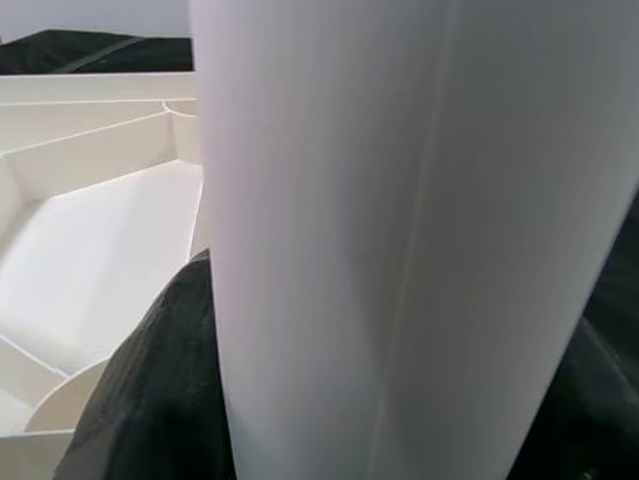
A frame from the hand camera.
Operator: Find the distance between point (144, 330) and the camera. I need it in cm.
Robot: The depth is 6.4 centimeters.
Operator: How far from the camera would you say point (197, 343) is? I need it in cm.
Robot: Estimated at 6.2 centimeters.
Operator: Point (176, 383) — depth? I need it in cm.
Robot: Roughly 5.8 centimeters.
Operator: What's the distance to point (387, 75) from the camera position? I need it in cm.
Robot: Estimated at 4.7 centimeters.
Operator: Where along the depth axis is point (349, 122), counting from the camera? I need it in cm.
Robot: I'd say 5.0 centimeters.
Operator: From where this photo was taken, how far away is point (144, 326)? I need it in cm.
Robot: The camera is 6.5 centimeters from point (144, 326).
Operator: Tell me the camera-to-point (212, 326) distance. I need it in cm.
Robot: Roughly 6.4 centimeters from the viewpoint.
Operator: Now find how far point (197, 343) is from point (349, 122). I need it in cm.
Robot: Somewhere around 3.2 centimeters.
